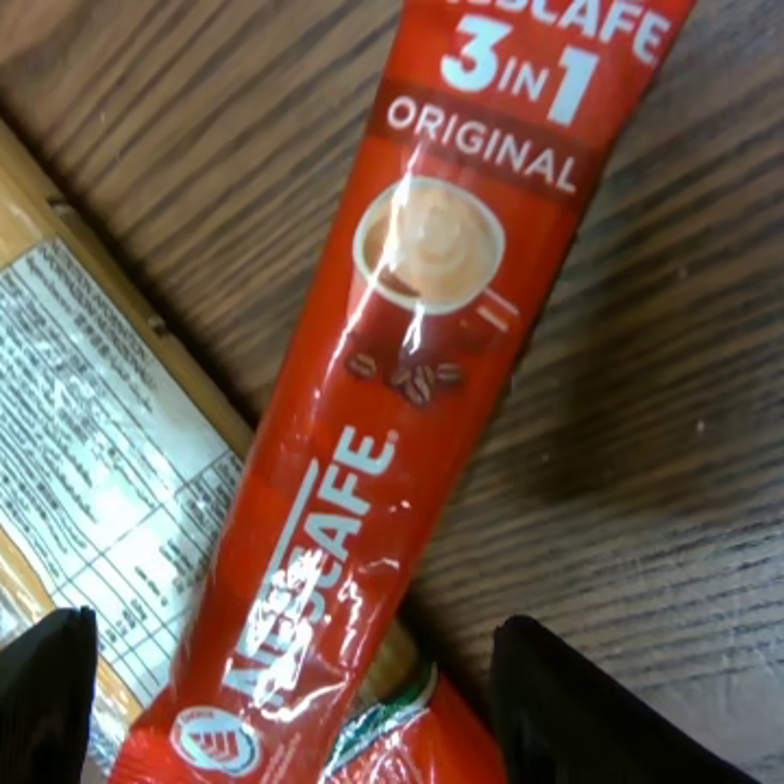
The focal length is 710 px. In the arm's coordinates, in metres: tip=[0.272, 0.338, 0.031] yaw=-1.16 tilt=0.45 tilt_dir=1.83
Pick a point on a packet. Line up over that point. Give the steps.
Packet: at (22, 412)
Where the gripper would land: (319, 616)
Gap right in the image ≈ -0.058 m
Gap up in the image ≈ 0.020 m
Image right, in the arm's axes = (cos(yaw), sin(yaw)) = (cos(-1.16), sin(-1.16)) = (0.399, -0.917)
Image up, in the arm's axes = (-sin(yaw), cos(yaw)) = (0.917, 0.399)
Move = gap right × image right + gap up × image up = -0.058 × (0.399, -0.917) + 0.020 × (0.917, 0.399) = (-0.005, 0.061) m
New position = tip + move = (0.272, 0.338) + (-0.005, 0.061) = (0.267, 0.399) m
Length of the move = √((-0.005)² + 0.061²) = 0.061 m
Lined up already (within 0.02 m)? 0.061 ≥ 0.02, so no
